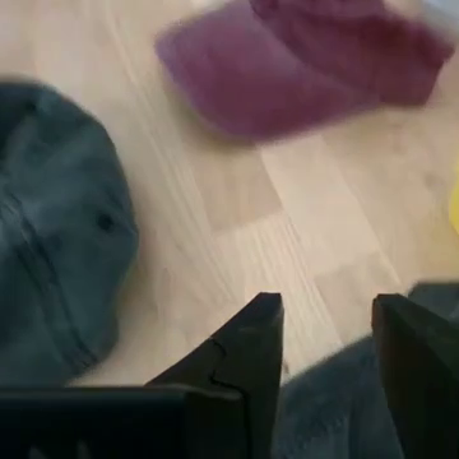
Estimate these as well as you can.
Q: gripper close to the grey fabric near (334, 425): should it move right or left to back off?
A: Left.
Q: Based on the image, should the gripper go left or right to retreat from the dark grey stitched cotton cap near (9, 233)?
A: Right.
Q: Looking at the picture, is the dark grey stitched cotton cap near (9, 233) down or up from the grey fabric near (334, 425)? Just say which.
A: Up.
